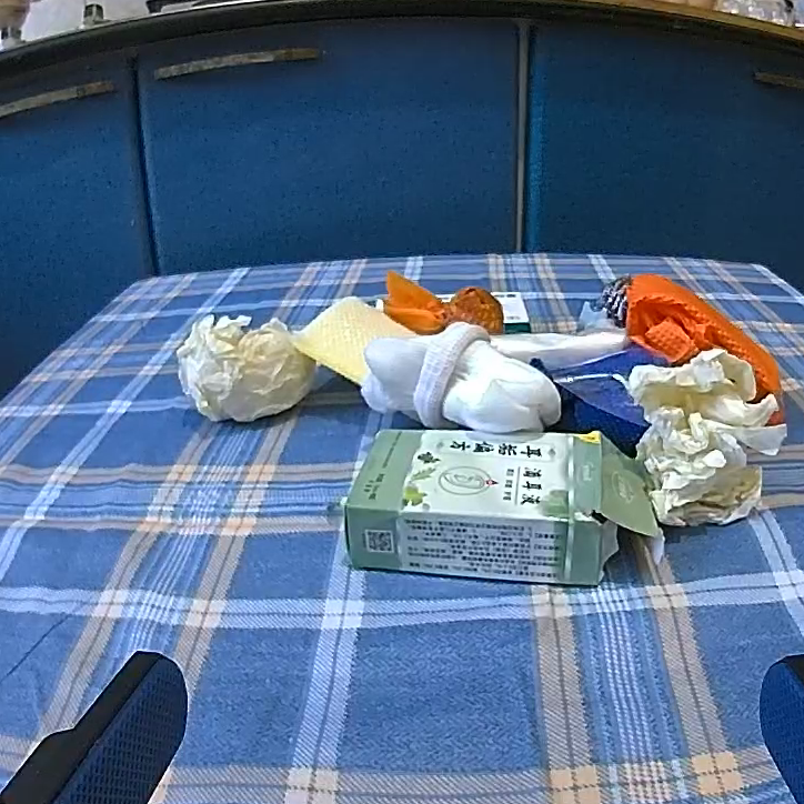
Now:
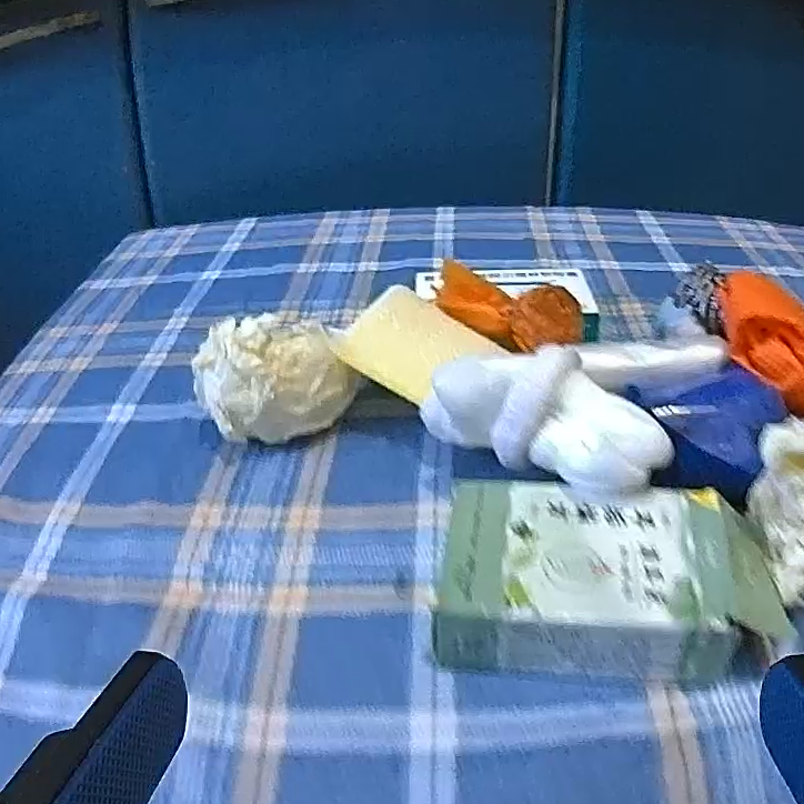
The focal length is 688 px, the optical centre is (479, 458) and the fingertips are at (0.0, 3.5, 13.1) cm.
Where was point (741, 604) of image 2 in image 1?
[606, 505]
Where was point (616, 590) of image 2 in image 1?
[499, 495]
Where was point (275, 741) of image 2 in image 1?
[212, 621]
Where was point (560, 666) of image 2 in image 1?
[453, 564]
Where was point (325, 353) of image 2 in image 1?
[286, 345]
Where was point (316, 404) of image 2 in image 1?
[277, 386]
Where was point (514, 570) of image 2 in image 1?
[414, 481]
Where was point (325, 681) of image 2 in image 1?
[260, 579]
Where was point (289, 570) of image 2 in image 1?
[243, 506]
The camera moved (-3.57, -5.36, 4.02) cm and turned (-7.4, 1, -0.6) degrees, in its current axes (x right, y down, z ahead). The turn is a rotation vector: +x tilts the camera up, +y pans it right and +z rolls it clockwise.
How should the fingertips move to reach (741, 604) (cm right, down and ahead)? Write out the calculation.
Match in image 1: (606, 505)
Lens distortion: large, but it has little effect on this depth
Corrected for the turn = (606, 505) rotated by (7.4, -1, 0.6) degrees = (594, 417)
Disparity in y = 417 − 604 = -187 px
Pixels from centre = 417 − 458 = -41 px
Depth = (focal length × move down − pixels from centre × move ahead) ÷ disparity = (688 × (-5.36) − (-41) × 4.02) ÷ (-187) = (-3687.68 − (-164.82)) ÷ (-187) = -3522.86 ÷ (-187) = 18.8 cm
Right of the camera ≈ 7.7 cm
Down from the camera ≈ 4.3 cm
Offset = (right, down, depth) − fingertips = (7.7, 4.3, 18.8) − (0.0, 3.5, 13.1) = (7.7, 0.8, 5.7) cm
Would the fingertips close on that exact spot? no
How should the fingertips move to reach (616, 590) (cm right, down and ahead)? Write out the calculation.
Match in image 1: (499, 495)
Lens distortion: small
Corrected for the turn = (499, 495) rotated by (7.4, -1, 0.6) degrees = (487, 406)
Disparity in y = 406 − 590 = -184 px
Pixels from centre = 406 − 458 = -52 px
Depth = (focal length × move down − pixels from centre × move ahead) ÷ disparity = (688 × (-5.36) − (-52) × 4.02) ÷ (-184) = (-3687.68 − (-209.04)) ÷ (-184) = -3478.64 ÷ (-184) = 18.9 cm
Right of the camera ≈ 3.9 cm
Down from the camera ≈ 3.7 cm
Offset = (right, down, depth) − fingertips = (3.9, 3.7, 18.9) − (0.0, 3.5, 13.1) = (3.9, 0.2, 5.8) cm
Would the fingertips close on that exact spot? no
